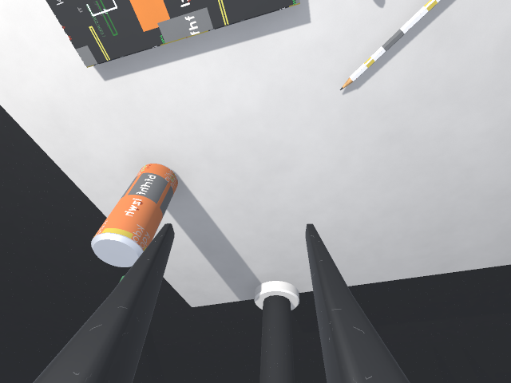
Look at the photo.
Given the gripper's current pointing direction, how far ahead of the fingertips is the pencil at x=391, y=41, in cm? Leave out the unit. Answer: 20.5
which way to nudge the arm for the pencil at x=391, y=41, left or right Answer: right
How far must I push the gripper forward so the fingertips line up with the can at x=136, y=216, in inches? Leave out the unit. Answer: 4.7
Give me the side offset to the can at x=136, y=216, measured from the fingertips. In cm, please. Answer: 12.1 left
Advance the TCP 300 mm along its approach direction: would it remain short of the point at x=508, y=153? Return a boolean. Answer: False
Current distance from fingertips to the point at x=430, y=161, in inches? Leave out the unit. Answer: 12.6
